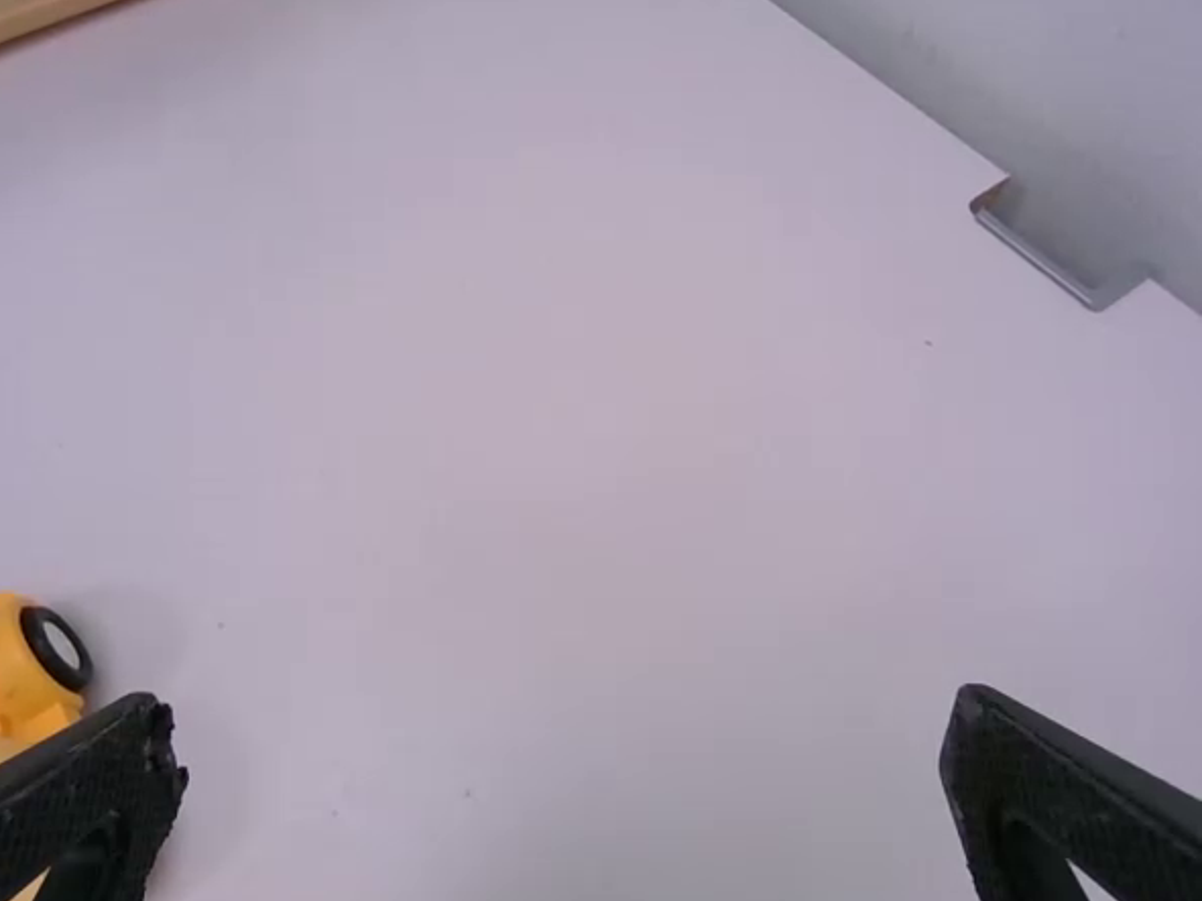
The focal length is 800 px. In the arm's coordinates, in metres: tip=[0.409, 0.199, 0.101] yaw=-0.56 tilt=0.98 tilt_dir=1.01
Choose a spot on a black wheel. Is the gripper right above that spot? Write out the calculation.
Black wheel: at (55, 643)
Going straight down, the gripper lands at: (566, 831)
Offset right in the picture ≈ -0.144 m
Offset up in the picture ≈ 0.048 m
Picture right, in the arm's axes = (cos(yaw), sin(yaw)) = (cos(-0.56), sin(-0.56)) = (0.847, -0.531)
Picture up, in the arm's axes = (-sin(yaw), cos(yaw)) = (0.531, 0.847)
Move = offset right × picture right + offset up × picture up = -0.144 × (0.847, -0.531) + 0.048 × (0.531, 0.847) = (-0.096, 0.117) m
Goal = tip + move = (0.409, 0.199) + (-0.096, 0.117) = (0.313, 0.316) m
Length of the move = √((-0.096)² + 0.117²) = 0.151 m
Lined up (within 0.02 m)? 0.151 ≥ 0.02, so no
